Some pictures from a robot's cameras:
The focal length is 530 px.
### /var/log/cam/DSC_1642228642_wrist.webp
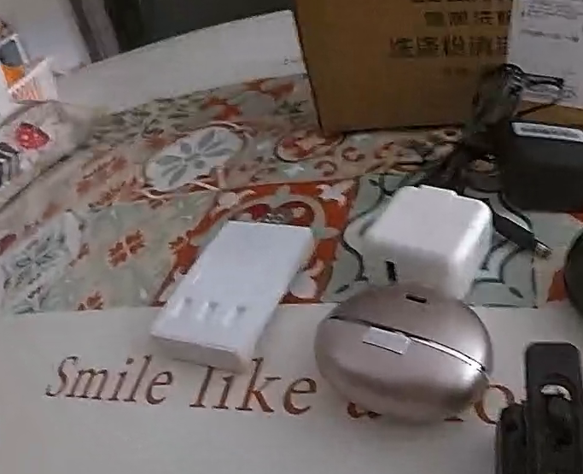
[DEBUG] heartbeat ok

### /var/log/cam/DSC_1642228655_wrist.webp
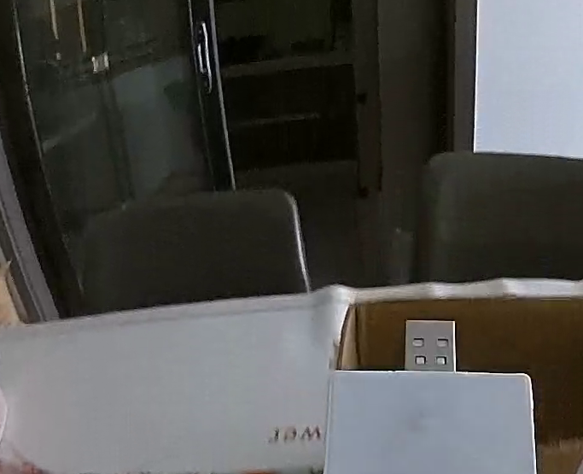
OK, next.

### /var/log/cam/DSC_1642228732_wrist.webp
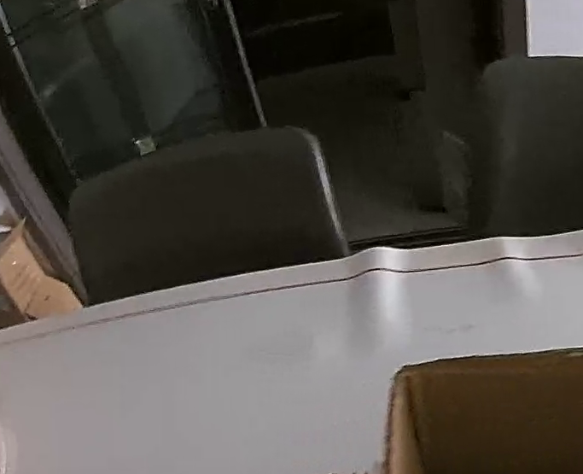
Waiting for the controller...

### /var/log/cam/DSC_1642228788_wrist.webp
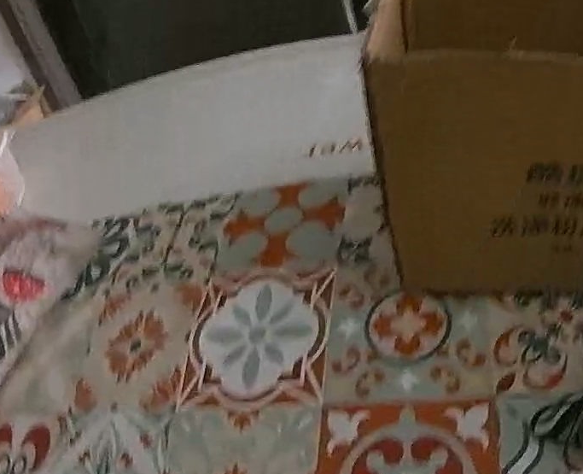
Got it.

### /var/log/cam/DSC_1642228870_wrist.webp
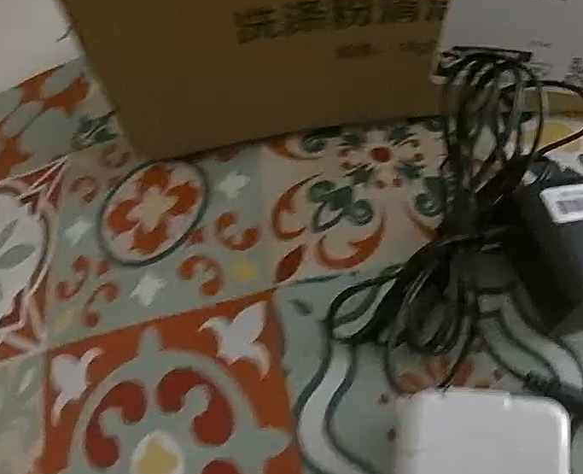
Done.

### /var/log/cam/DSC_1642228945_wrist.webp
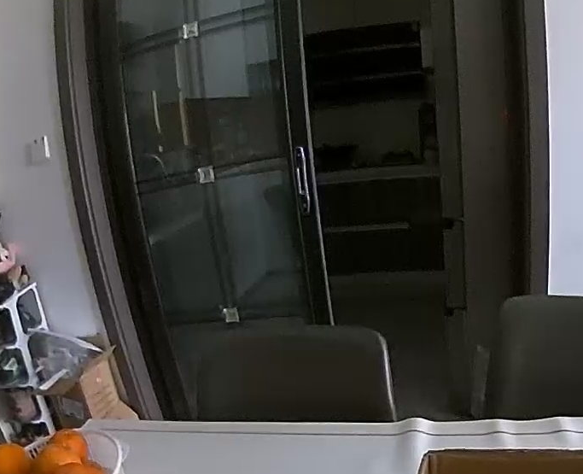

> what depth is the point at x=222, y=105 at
roughly 68.4 inches
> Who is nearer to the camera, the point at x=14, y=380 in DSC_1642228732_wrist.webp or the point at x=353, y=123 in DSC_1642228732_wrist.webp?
the point at x=14, y=380 in DSC_1642228732_wrist.webp
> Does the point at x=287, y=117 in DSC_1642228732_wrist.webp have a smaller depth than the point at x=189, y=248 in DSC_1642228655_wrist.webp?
no
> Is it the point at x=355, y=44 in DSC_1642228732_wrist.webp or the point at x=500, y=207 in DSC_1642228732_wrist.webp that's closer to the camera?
the point at x=500, y=207 in DSC_1642228732_wrist.webp
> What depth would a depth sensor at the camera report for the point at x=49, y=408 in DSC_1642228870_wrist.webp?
roughly 6.7 inches
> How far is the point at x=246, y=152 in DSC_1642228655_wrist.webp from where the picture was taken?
roughly 136.8 inches
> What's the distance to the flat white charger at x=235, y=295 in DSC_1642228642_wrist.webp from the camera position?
roughly 8.8 inches
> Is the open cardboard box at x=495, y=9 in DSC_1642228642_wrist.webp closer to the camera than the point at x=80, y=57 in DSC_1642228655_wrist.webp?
yes
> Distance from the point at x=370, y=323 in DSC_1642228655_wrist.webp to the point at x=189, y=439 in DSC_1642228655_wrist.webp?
roughly 9.3 inches
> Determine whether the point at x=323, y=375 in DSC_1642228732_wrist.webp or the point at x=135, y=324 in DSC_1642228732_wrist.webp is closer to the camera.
the point at x=323, y=375 in DSC_1642228732_wrist.webp
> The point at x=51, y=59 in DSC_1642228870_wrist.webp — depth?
roughly 12.0 inches
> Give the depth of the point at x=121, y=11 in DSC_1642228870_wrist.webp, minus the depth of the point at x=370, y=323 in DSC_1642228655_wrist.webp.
-8.7 inches
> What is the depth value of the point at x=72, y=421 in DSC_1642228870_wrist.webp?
roughly 6.5 inches
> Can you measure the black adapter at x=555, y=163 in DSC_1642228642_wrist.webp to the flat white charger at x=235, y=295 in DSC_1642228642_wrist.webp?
roughly 6.2 inches
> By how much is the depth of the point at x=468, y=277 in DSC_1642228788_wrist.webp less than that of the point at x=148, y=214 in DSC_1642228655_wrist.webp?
19.9 inches
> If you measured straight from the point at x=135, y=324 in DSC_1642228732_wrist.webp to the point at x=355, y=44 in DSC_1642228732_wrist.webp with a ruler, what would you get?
roughly 111.8 inches
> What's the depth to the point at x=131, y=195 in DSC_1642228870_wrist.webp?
roughly 8.5 inches
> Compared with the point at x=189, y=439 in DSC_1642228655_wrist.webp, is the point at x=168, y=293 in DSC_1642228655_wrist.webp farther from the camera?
yes
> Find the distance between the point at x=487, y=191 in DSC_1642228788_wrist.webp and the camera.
roughly 9.4 inches
